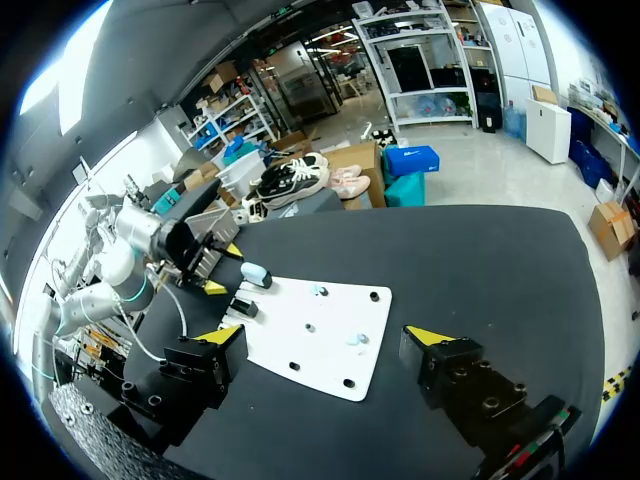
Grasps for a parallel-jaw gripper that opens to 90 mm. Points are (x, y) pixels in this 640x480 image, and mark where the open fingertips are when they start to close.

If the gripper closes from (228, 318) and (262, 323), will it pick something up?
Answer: No

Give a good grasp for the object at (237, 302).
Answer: [[245, 323], [251, 298]]

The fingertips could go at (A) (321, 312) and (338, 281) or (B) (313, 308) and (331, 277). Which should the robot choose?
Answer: B

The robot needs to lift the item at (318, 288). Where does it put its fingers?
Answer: [[304, 283], [339, 298]]

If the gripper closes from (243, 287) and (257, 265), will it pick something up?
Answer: Yes

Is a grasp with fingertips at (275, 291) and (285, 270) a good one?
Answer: No

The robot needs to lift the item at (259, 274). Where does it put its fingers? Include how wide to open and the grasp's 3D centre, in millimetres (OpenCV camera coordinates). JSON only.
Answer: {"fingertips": [[243, 278], [279, 275]], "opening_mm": 89, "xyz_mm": [-118, 48, 372]}

